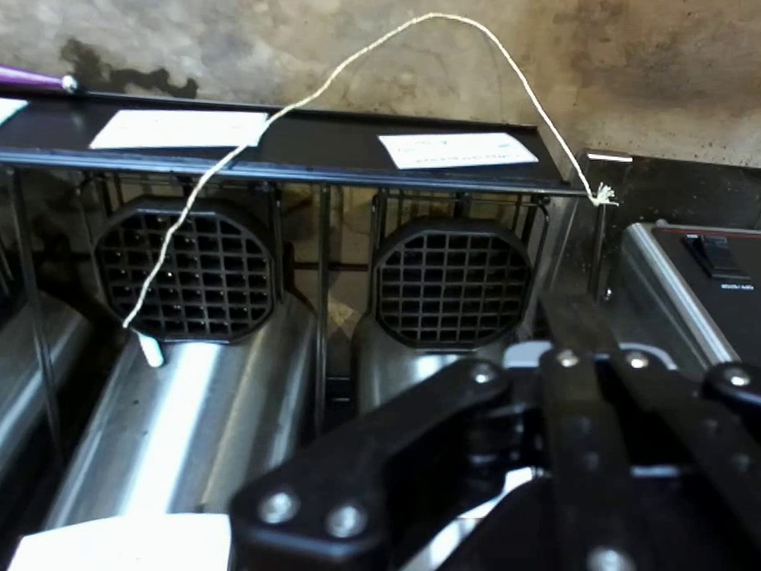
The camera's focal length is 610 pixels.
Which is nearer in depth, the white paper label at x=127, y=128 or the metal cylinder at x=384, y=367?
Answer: The white paper label
